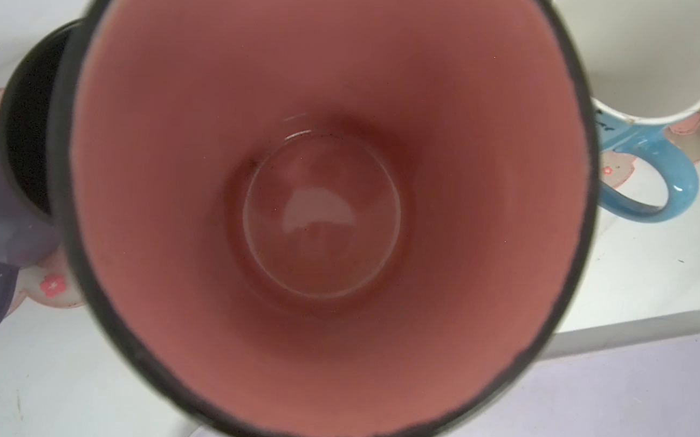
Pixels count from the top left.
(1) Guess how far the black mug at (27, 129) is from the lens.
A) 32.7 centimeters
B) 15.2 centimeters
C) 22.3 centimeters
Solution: B)
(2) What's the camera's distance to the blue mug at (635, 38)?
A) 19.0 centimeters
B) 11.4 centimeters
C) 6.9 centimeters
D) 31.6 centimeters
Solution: A)
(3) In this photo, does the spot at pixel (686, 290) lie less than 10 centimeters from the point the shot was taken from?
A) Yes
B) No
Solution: B)
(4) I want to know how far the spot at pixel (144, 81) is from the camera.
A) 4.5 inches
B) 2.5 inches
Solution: B)
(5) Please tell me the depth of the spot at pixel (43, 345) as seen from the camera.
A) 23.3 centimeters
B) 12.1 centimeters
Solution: A)
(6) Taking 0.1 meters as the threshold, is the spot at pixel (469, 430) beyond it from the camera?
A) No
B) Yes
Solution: B)
